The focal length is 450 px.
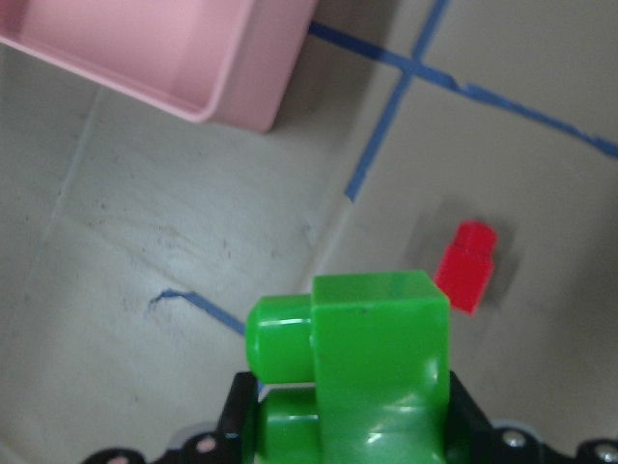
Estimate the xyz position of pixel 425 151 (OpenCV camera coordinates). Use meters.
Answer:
(0.085, -0.061, 0.331)

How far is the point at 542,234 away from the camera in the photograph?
0.310 meters

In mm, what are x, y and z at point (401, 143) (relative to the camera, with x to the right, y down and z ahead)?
(68, -67, 336)

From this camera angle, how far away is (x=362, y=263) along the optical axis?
345 millimetres

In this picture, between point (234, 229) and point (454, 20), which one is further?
point (234, 229)

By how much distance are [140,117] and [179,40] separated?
0.075 m

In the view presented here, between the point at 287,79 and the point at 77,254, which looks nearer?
the point at 287,79

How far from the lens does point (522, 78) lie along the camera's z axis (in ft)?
1.023

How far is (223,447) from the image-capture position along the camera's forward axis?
10.9 cm

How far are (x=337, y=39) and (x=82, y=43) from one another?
24.0cm

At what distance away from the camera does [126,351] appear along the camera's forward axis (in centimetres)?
40.4

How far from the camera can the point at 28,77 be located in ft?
1.420

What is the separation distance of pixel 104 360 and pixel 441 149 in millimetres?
346

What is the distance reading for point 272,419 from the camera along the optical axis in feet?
0.459

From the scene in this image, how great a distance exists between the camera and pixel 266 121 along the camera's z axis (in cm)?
33.6

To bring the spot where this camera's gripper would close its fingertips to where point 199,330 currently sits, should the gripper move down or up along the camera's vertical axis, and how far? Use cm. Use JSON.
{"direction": "down", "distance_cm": 2.5}

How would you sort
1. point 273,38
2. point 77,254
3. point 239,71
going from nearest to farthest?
point 239,71 < point 273,38 < point 77,254

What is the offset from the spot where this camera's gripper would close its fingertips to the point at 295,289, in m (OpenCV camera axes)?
(-0.024, -0.013, 0.199)

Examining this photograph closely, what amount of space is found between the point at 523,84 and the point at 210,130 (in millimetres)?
244

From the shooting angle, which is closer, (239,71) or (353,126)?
(239,71)

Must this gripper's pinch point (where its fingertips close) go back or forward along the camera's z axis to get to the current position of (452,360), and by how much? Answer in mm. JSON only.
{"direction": "forward", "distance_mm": 167}

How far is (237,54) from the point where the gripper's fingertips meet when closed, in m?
0.194

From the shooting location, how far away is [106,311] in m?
0.410

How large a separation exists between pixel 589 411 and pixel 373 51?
0.298m

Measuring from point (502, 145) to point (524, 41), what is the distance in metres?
0.073

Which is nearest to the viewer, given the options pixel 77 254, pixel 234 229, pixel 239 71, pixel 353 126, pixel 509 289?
pixel 239 71

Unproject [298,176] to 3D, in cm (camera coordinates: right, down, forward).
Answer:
(-0.9, -4.6, 35.8)
